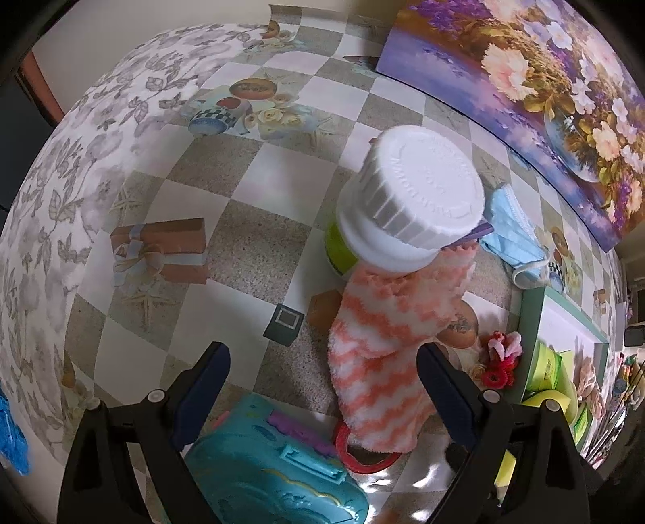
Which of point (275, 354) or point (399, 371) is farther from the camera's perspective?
point (275, 354)

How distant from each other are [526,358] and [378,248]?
183mm

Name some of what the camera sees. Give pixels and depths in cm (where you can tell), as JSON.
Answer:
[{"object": "checkered tablecloth", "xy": [258, 189], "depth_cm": 17.5}, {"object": "white-capped bottle", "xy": [407, 193], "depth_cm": 7.4}, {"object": "turquoise plastic toy case", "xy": [274, 463], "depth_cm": 6.9}, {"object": "red ring", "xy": [363, 460]}, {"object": "flower painting", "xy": [544, 93]}, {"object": "orange-and-white fuzzy cloth", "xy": [383, 346], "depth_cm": 12.0}]

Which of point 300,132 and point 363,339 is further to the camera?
point 300,132

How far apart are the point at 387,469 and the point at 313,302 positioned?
0.147m

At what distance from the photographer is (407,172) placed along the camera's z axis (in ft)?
0.248

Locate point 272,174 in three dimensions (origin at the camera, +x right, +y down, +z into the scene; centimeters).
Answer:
(-3.8, -8.0, 17.9)

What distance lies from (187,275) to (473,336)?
22.8cm

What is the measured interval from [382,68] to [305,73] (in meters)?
0.098

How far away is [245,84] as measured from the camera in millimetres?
198

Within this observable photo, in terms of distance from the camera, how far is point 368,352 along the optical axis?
0.124 meters

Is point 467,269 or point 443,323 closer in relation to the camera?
point 443,323

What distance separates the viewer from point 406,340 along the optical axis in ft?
0.382

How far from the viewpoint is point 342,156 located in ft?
0.624

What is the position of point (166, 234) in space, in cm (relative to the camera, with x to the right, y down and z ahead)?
(-11.7, -3.2, 15.9)

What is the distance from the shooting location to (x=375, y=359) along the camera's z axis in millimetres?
129

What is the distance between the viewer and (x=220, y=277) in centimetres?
15.9

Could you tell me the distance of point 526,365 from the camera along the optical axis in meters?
0.149
